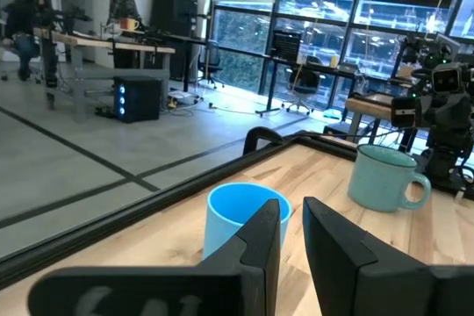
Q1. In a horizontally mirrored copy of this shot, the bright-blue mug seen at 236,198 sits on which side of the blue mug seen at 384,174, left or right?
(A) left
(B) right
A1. (B) right

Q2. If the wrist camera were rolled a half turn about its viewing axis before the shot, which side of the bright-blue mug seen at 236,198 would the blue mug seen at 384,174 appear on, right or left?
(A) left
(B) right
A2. (A) left

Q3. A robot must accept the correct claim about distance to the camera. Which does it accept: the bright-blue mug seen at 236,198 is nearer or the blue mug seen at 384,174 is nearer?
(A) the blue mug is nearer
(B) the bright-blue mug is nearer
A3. (B) the bright-blue mug is nearer

